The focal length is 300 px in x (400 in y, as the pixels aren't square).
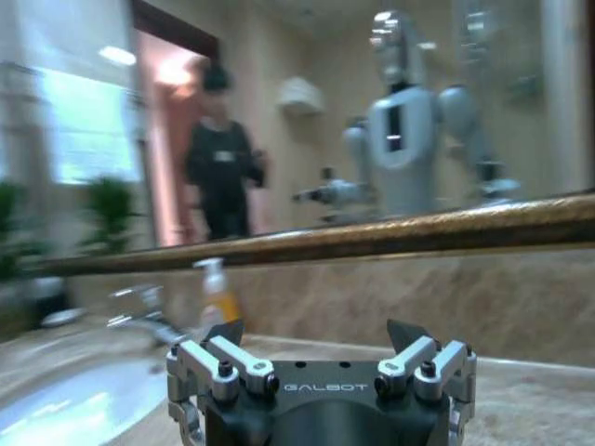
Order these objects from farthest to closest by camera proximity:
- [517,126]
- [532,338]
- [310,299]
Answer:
[517,126]
[310,299]
[532,338]

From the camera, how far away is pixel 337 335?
61.1cm

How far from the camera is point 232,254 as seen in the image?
0.765 metres

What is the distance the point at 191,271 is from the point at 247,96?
182.0 centimetres

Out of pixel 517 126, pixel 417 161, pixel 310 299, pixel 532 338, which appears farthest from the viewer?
pixel 517 126

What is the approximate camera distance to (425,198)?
121.7 centimetres

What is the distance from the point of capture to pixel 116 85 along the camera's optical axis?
1.696 meters

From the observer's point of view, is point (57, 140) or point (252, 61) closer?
point (57, 140)

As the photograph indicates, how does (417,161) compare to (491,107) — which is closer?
(417,161)

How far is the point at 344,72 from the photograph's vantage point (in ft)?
8.924

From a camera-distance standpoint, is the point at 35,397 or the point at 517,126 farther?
the point at 517,126

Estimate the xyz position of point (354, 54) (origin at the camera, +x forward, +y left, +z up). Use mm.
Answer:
(2671, -485, 1166)

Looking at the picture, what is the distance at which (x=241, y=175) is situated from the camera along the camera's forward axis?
1.883 meters

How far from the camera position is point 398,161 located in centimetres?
118.1

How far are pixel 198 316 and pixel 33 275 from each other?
82.2 centimetres

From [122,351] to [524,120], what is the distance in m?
2.547

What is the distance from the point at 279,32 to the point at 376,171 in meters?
1.916

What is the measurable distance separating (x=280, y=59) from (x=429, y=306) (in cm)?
250.9

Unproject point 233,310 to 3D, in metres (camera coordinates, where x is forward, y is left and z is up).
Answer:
(0.687, 0.150, -0.139)

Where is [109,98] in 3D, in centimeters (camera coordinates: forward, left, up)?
(165.9, 105.4, 54.2)

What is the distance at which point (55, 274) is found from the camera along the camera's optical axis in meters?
1.258

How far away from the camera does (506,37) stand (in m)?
2.122

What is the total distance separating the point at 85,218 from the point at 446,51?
2.539 m
